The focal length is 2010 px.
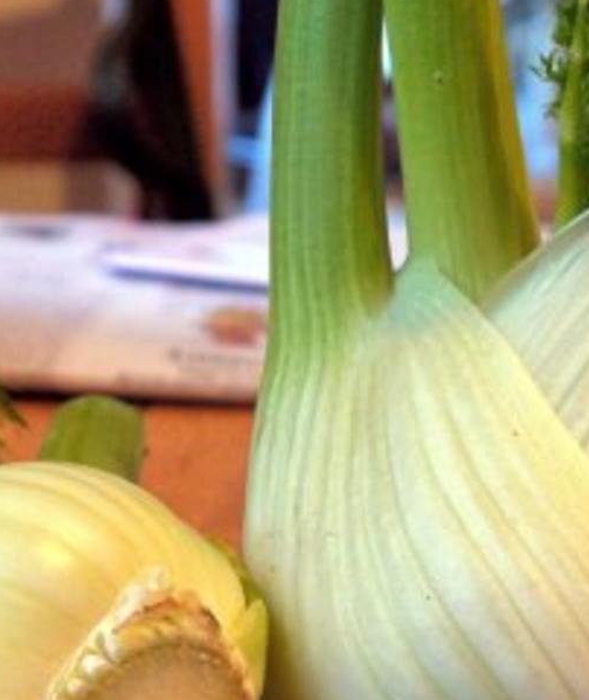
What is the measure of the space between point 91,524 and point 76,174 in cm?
127

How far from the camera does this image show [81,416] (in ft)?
1.43

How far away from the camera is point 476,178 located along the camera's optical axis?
14.1 inches

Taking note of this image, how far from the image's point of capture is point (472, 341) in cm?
35

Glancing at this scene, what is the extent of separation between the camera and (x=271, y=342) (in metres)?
0.38

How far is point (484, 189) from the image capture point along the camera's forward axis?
36 centimetres

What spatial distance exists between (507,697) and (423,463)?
4cm

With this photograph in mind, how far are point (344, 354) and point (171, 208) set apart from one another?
75 cm

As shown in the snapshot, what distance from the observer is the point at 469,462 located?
0.33 meters

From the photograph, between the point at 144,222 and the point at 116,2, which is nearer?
the point at 144,222

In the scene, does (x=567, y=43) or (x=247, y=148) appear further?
(x=247, y=148)

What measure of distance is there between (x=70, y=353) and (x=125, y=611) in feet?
1.42

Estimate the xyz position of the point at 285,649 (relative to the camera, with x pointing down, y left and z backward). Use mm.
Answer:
(51, 1, -344)

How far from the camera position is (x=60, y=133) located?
1.26 m

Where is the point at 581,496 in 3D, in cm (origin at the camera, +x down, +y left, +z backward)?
(2, -5, -33)

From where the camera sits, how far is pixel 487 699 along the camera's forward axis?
32 centimetres

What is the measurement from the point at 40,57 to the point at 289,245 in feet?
3.90

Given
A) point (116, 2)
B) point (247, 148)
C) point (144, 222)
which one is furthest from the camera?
point (247, 148)

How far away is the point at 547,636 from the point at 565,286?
61 millimetres

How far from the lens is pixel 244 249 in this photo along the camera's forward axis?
3.01ft

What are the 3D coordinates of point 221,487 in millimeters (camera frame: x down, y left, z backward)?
(43, 23, -626)

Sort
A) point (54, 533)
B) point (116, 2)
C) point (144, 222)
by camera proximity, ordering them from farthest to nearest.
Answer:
1. point (116, 2)
2. point (144, 222)
3. point (54, 533)

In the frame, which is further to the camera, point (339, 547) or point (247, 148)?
point (247, 148)
